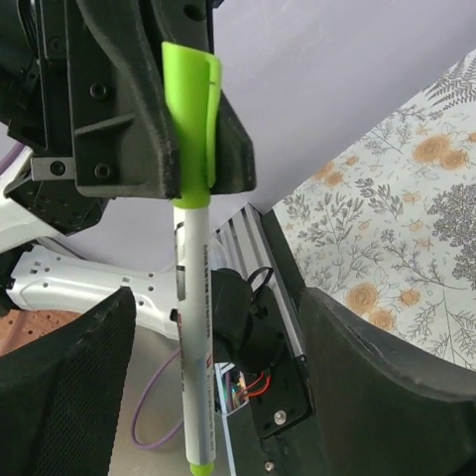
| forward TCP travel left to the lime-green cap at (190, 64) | 21 mm |
